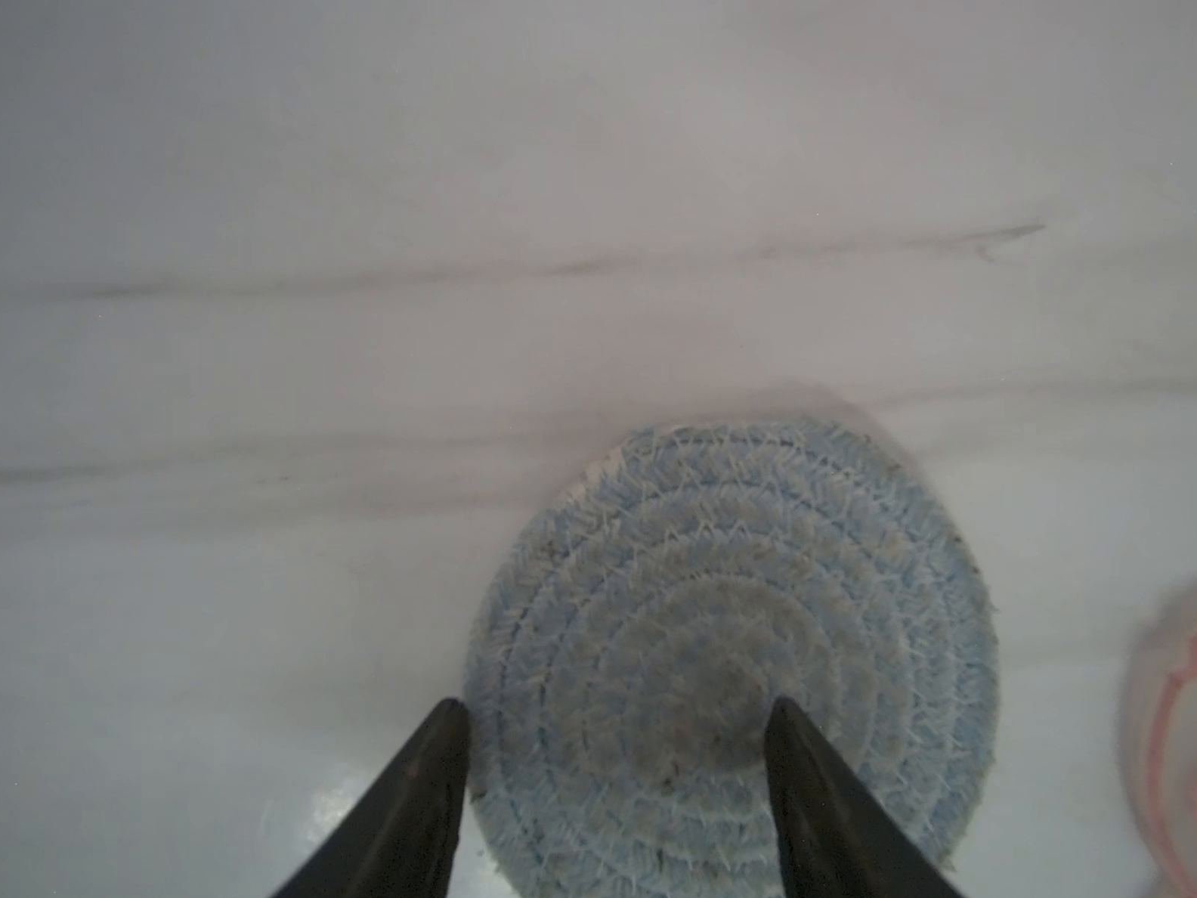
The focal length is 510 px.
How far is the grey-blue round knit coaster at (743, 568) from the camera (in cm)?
10.3
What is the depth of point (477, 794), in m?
0.099
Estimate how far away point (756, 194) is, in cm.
10.5
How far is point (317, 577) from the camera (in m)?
0.101
